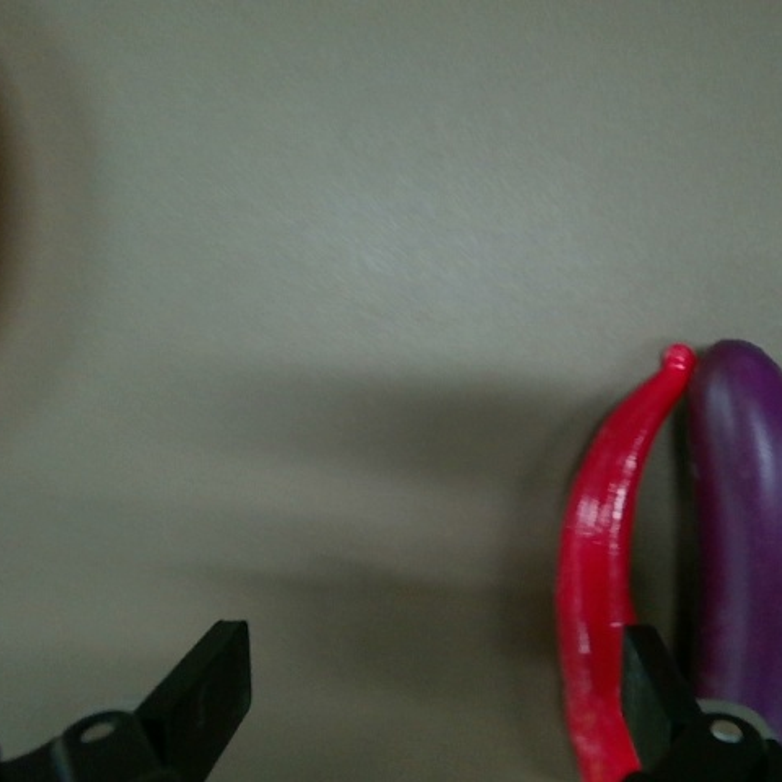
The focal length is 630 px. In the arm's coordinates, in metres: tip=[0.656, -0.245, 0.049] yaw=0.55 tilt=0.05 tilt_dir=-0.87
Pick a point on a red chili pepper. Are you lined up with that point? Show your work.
Red chili pepper: pixel (593, 590)
Going straight down, the gripper lands at: (446, 554)
Offset right in the image ≈ 0.048 m
Offset up in the image ≈ -0.005 m
Image right, in the arm's axes = (cos(yaw), sin(yaw)) = (cos(0.55), sin(0.55)) = (0.853, 0.523)
Image up, in the arm's axes = (-sin(yaw), cos(yaw)) = (-0.523, 0.853)
Move = offset right * image right + offset up * image up = 0.048 * (0.853, 0.523) + (-0.005) * (-0.523, 0.853) = (0.044, 0.021) m
New position = tip + move = (0.656, -0.245) + (0.044, 0.021) = (0.700, -0.224) m
Distance to move = sqrt(0.044^2 + 0.021^2) = 0.049 m
Lined up (within 0.02 m)? 0.049 >= 0.02, so no
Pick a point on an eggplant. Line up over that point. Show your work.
Eggplant: pixel (760, 481)
Going straight down, the gripper lands at: (446, 554)
Offset right in the image ≈ 0.096 m
Offset up in the image ≈ 0.032 m
Image right, in the arm's axes = (cos(yaw), sin(yaw)) = (cos(0.55), sin(0.55)) = (0.853, 0.523)
Image up, in the arm's axes = (-sin(yaw), cos(yaw)) = (-0.523, 0.853)
Move = offset right * image right + offset up * image up = 0.096 * (0.853, 0.523) + 0.032 * (-0.523, 0.853) = (0.065, 0.078) m
New position = tip + move = (0.656, -0.245) + (0.065, 0.078) = (0.721, -0.167) m
Distance to move = sqrt(0.065^2 + 0.078^2) = 0.102 m
Lined up before the move (within 0.02 m)? 0.102 >= 0.02, so no
